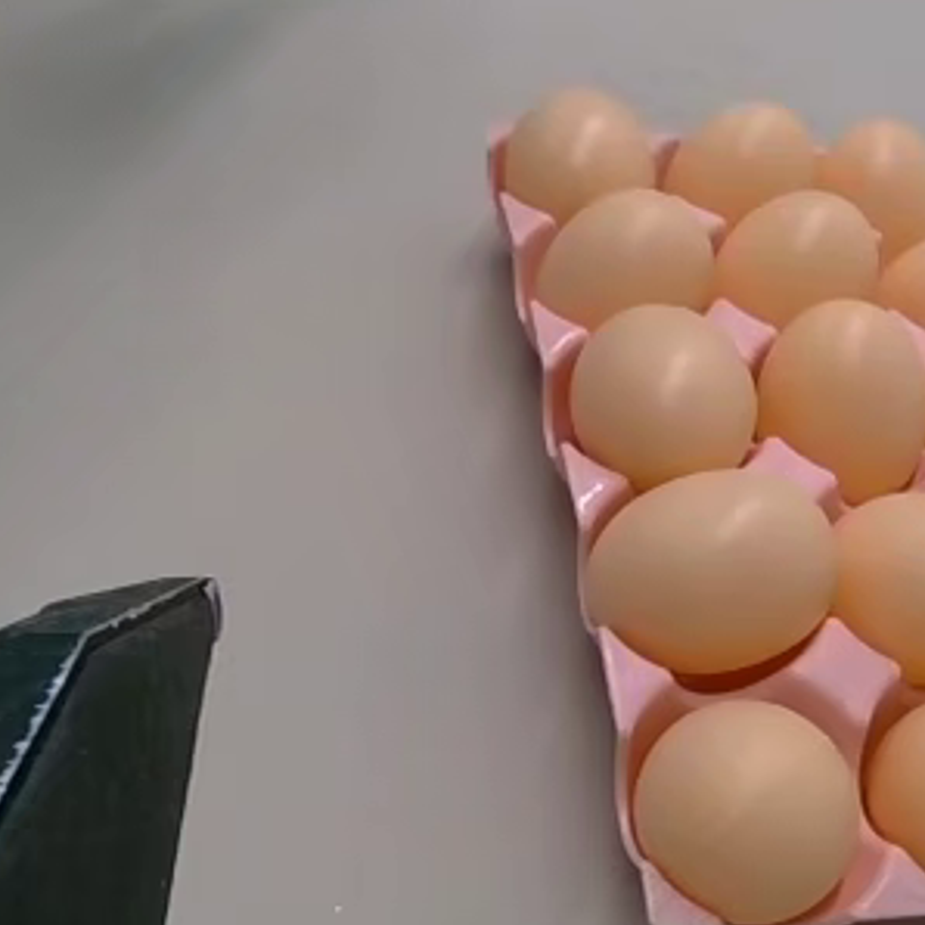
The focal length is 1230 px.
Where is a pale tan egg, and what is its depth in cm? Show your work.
Position in the image: (743, 802)
Edges: (669, 730), (829, 890)
Size in pixels = √((829 − 669)² + (890 − 730)²) = 226 px
True size ≈ 3.8 cm
Depth = focal length × true size ÷ size in pixels = 1230 × 3.8 ÷ 226 = 20.7 cm
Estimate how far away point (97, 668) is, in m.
0.08
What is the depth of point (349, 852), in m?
0.23
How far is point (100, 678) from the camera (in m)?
0.08
